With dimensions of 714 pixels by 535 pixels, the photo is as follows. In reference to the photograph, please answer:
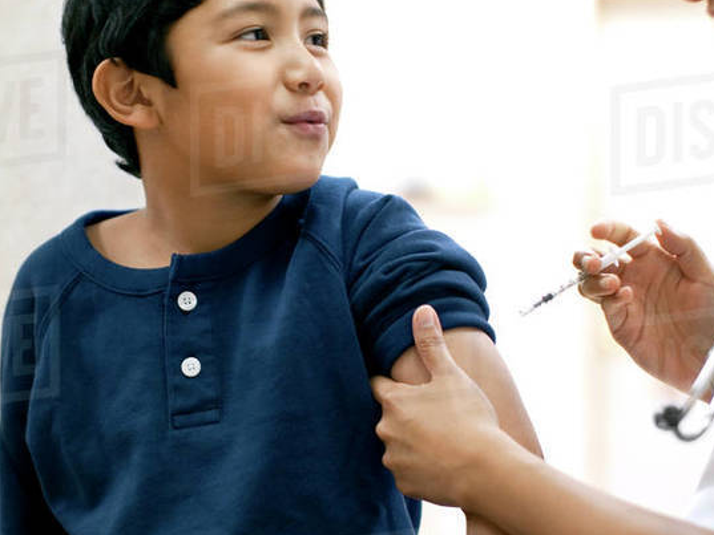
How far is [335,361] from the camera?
117 centimetres

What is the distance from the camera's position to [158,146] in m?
1.29

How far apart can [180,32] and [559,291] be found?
419 mm

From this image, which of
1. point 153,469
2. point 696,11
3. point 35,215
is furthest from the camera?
point 696,11

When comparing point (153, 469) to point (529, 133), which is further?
point (529, 133)

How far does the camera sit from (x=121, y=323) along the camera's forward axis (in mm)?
1239

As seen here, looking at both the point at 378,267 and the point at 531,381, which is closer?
the point at 378,267

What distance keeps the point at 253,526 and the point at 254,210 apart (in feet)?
1.01

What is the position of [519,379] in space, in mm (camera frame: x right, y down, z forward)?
(502, 346, 4171)

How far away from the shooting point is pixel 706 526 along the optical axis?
0.90m

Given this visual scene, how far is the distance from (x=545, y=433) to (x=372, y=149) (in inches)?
41.5

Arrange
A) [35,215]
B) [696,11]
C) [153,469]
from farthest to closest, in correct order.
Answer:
[696,11]
[35,215]
[153,469]

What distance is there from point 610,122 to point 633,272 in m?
3.05

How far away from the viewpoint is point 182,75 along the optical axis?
1.22 m

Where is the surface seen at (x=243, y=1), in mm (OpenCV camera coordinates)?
(-102, -240, 1203)

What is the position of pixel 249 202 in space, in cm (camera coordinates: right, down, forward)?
(-10, -6, 126)

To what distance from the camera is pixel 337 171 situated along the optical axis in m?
3.98

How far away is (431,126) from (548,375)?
0.87m

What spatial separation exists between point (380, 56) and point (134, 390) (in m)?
3.17

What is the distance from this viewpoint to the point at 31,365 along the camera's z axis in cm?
130

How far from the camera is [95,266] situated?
1.28 m

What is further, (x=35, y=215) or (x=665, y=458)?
(x=665, y=458)

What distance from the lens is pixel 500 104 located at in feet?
14.1
